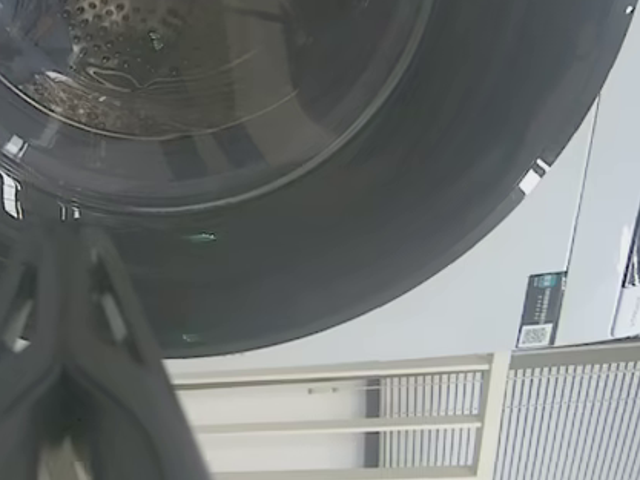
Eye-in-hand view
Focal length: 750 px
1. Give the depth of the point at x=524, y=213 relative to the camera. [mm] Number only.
510
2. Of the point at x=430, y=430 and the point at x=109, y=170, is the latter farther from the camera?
No.
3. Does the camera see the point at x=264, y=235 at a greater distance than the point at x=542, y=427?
No.
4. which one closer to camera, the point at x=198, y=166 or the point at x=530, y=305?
point at x=198, y=166
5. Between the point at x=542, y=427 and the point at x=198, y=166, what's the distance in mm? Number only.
1768
